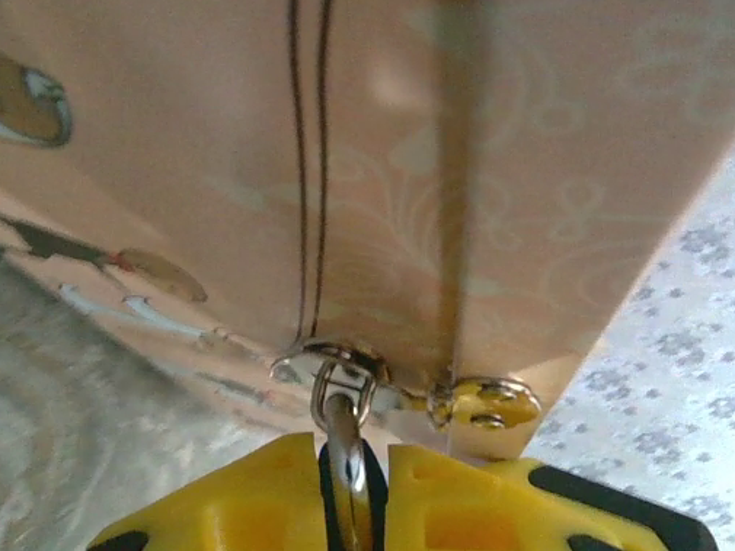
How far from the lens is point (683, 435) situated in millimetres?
649

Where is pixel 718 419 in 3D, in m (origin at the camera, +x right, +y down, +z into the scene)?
(0.385, 0.158, 0.639)

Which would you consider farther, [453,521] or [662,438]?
[662,438]

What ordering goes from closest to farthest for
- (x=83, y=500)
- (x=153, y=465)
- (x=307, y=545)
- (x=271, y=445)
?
(x=307, y=545) → (x=271, y=445) → (x=83, y=500) → (x=153, y=465)

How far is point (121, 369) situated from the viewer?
0.134 metres

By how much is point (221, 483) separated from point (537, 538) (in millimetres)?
40

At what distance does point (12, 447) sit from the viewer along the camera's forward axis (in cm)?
10.5

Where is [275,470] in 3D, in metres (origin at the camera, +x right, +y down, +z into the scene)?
(-0.013, 0.027, 0.079)

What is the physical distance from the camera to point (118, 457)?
0.458ft

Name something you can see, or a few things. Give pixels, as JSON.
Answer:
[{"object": "pink tin", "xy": [459, 130]}, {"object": "small metal padlock", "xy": [350, 471]}]

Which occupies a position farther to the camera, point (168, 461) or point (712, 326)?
point (712, 326)

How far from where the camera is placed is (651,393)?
65.2cm

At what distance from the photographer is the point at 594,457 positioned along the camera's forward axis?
2.208 feet

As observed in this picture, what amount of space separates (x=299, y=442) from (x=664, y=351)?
25.75 inches

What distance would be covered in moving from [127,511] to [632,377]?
24.58 inches

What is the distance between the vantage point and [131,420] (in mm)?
142

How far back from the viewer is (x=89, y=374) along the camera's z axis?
0.122m
